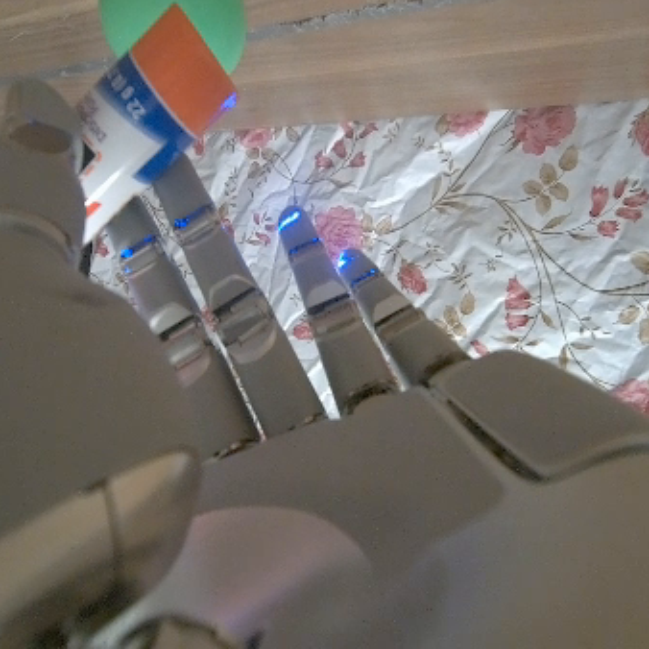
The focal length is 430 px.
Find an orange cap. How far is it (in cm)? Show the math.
Position in the image: (175, 60)
Edge pixels: (156, 93), (210, 52)
Size in the image = sqrt((210 - 156)^2 + (93 - 52)^2) = 68 px
Physical size: about 1.8 cm
Depth = focal length * physical size / size in the image = 430 * 1.8 / 68 = 11.4 cm
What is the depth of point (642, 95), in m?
0.435
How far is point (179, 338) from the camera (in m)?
0.121
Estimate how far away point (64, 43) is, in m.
0.364
